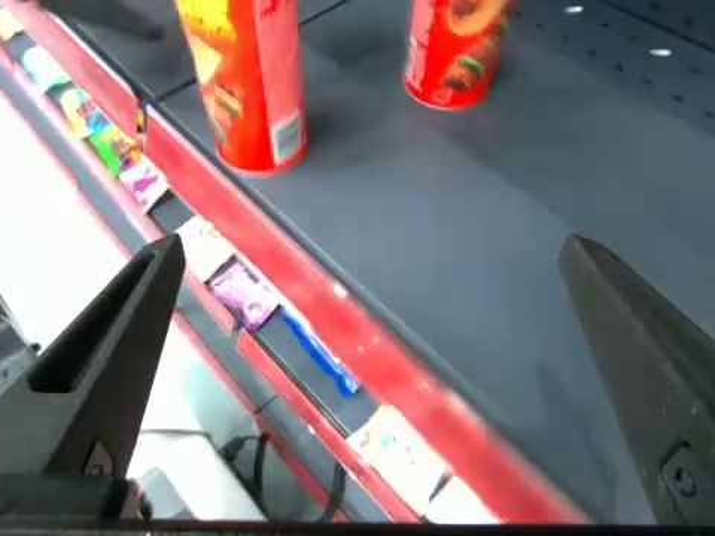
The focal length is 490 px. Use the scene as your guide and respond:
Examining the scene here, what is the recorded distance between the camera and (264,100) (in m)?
0.28

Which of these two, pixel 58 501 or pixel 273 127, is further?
pixel 273 127

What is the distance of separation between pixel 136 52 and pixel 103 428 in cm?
42.2

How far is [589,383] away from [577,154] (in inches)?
6.88

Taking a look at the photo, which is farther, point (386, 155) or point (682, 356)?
point (386, 155)

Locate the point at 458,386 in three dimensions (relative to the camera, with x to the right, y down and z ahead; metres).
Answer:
(0.053, 0.064, 0.265)

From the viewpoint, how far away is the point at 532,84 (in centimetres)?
40.2

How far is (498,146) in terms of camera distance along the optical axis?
0.36 meters

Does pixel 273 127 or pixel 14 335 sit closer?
pixel 273 127

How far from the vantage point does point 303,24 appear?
1.451 feet

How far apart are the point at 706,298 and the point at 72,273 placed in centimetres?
144.0

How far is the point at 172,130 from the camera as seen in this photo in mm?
358

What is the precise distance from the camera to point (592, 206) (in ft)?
1.10

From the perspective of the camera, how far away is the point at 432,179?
34.4cm

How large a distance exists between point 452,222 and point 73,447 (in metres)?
0.28

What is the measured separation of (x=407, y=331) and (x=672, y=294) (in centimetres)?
16.2

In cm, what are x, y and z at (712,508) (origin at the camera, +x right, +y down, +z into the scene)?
(5.4, 3.7, 7.8)

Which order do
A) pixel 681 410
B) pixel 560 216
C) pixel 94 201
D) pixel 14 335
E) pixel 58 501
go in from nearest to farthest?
pixel 58 501 → pixel 681 410 → pixel 560 216 → pixel 14 335 → pixel 94 201

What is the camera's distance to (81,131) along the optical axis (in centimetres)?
88.8

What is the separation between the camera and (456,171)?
0.35m

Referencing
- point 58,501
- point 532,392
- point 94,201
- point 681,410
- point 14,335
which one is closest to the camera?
point 58,501

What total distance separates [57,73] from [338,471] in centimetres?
99.1

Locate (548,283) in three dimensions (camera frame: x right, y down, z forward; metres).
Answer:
(0.114, 0.010, 0.302)
